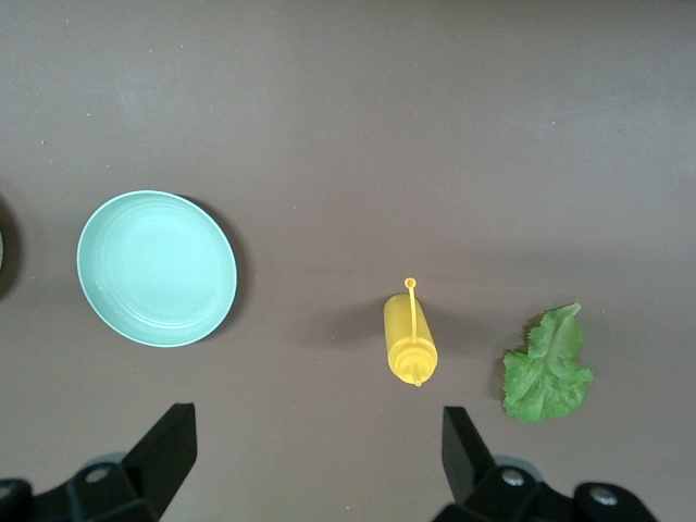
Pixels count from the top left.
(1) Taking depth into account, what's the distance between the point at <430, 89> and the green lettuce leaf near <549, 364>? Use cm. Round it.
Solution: 37 centimetres
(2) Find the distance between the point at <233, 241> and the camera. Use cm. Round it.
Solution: 52 centimetres
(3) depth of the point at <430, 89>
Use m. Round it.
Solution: 0.47 metres
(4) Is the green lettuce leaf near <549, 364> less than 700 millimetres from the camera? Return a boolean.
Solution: true
